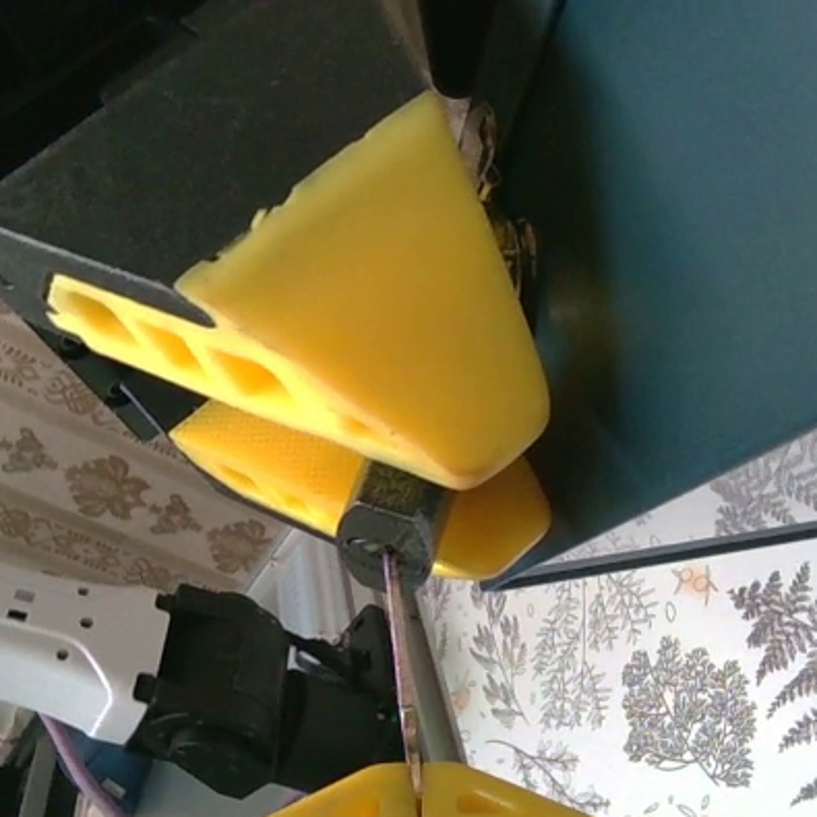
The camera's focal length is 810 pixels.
Horizontally in the image, is the tiny dark padlock located at (387, 503) on the left or the right of the dark-blue box located at (772, 228)?

left

From the camera's viewpoint, does the dark-blue box located at (772, 228) sit closer or farther than the tiny dark padlock located at (387, 503)?

closer

Looking at the photo, should the gripper move up or down to increase its distance from the tiny dark padlock located at (387, 503)?

down

